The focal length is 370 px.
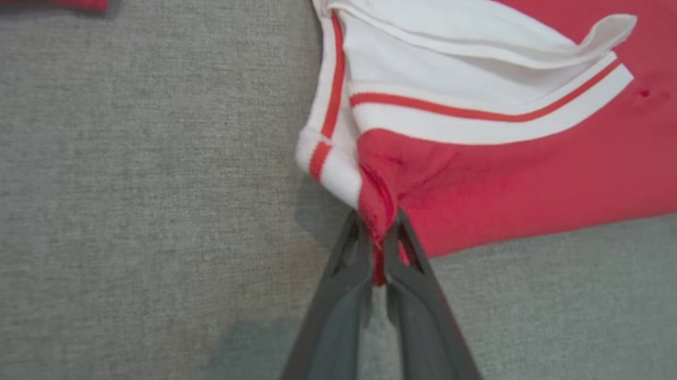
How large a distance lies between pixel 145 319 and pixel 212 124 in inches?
2.66

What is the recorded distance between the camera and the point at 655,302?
16.1cm

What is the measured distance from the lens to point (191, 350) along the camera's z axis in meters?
0.12

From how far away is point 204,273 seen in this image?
0.418 feet

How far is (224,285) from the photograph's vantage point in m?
0.13

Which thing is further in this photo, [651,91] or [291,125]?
[651,91]

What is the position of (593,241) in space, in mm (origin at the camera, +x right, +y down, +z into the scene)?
(122, 25, 163)

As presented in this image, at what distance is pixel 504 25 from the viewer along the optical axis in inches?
5.81

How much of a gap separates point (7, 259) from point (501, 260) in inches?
6.71

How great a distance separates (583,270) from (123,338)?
0.601 ft

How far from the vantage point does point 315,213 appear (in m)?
0.14

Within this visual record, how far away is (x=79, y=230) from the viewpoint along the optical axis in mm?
123

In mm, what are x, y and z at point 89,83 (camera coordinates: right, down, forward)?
(-84, -36, 135)

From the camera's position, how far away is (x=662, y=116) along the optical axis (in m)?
0.17

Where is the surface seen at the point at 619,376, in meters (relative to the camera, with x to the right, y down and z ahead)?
(0.125, 0.084, 0.148)

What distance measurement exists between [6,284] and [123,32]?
0.298 ft

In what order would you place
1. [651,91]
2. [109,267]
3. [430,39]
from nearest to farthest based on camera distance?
[109,267]
[430,39]
[651,91]

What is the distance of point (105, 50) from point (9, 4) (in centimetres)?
3.6

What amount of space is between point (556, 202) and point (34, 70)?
0.660 feet

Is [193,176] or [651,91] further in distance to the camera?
[651,91]

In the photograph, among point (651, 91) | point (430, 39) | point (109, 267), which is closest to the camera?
point (109, 267)

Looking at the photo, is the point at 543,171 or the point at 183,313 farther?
the point at 543,171

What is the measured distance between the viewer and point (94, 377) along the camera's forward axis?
0.384 feet
